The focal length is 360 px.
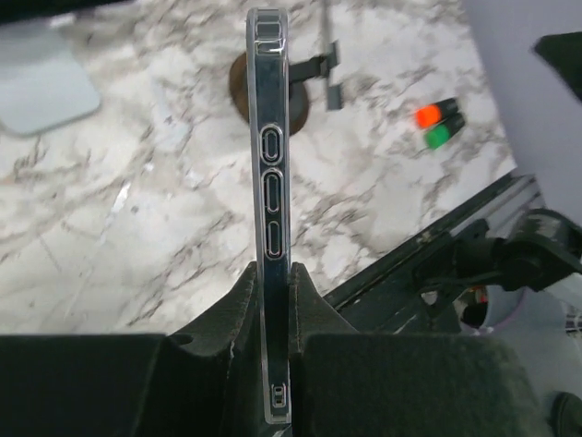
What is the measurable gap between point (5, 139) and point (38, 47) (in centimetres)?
7.2

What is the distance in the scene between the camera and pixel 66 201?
26.4 centimetres

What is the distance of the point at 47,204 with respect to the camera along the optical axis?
25.7 centimetres

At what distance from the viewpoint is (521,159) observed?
0.678 metres

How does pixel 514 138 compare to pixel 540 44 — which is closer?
pixel 540 44

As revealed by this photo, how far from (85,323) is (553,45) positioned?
0.420m

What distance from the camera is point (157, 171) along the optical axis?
30.3 centimetres

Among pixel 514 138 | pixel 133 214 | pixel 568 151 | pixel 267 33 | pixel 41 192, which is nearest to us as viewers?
pixel 267 33

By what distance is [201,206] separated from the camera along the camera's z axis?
319 millimetres

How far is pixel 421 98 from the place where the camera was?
0.526 m

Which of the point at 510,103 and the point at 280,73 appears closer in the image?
the point at 280,73

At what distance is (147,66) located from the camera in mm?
312

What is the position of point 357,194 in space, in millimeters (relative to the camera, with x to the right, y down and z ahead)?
(78, -28, 426)

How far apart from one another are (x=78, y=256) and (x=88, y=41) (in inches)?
6.71

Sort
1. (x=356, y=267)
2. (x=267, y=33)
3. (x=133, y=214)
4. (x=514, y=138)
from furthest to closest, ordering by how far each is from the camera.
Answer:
(x=514, y=138) → (x=356, y=267) → (x=133, y=214) → (x=267, y=33)

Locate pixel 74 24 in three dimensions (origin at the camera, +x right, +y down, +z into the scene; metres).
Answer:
(-0.170, -0.152, 0.285)

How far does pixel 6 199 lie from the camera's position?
24.5 centimetres

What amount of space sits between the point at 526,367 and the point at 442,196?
321mm

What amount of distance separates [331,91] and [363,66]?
15.4 cm

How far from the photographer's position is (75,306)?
0.257 metres

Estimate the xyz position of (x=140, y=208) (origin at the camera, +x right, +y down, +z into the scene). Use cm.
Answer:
(-12.1, -0.8, 29.1)

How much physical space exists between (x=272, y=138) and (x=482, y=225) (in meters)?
0.549
